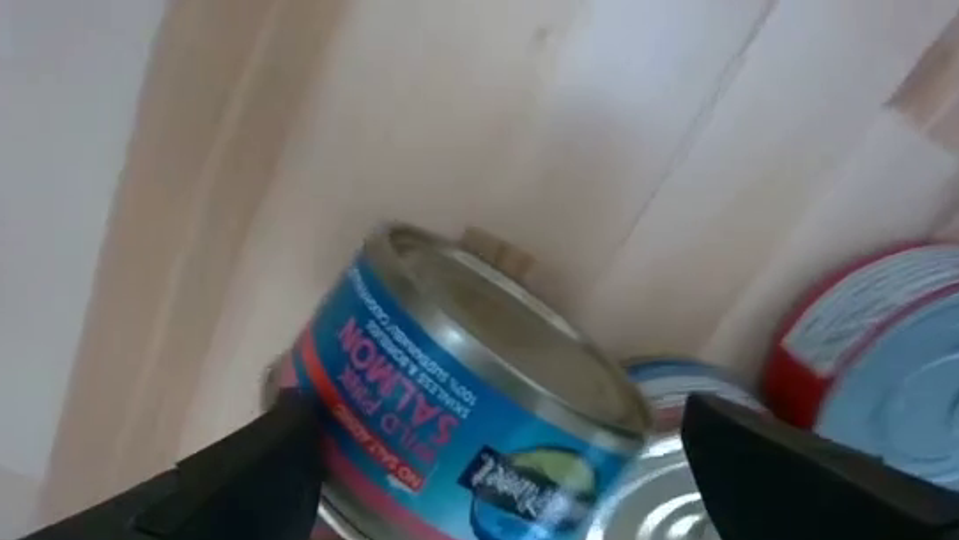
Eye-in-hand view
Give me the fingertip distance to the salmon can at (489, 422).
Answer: 1.7 cm.
